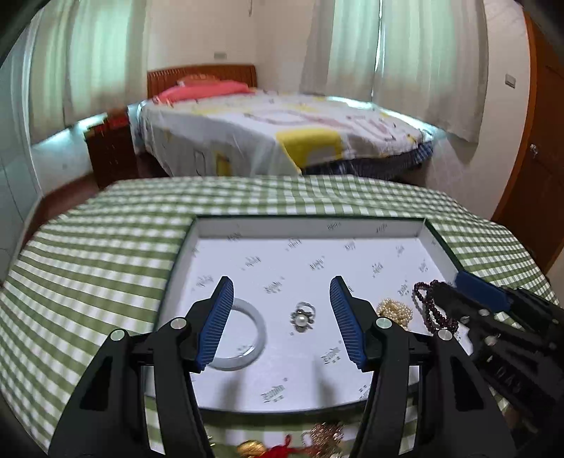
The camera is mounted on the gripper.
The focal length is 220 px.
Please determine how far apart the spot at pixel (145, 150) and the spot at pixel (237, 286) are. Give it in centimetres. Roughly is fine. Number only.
225
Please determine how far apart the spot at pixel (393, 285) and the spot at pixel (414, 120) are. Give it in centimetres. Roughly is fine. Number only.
156
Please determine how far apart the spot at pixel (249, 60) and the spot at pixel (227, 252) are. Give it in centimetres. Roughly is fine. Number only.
282
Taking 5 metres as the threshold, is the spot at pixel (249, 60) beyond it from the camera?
no
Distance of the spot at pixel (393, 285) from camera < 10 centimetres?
no
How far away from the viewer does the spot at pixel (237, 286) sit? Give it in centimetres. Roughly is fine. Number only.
21
